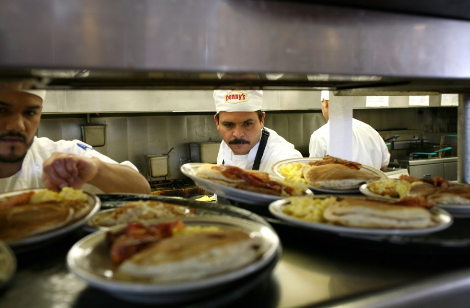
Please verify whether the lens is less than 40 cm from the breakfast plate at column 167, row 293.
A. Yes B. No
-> B
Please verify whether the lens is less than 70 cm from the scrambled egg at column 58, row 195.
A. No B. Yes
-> A
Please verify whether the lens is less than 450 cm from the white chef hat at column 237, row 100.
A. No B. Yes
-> B
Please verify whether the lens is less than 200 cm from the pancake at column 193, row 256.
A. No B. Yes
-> B
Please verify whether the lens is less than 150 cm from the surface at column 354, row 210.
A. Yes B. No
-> A
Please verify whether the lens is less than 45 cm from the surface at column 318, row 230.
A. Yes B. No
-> B
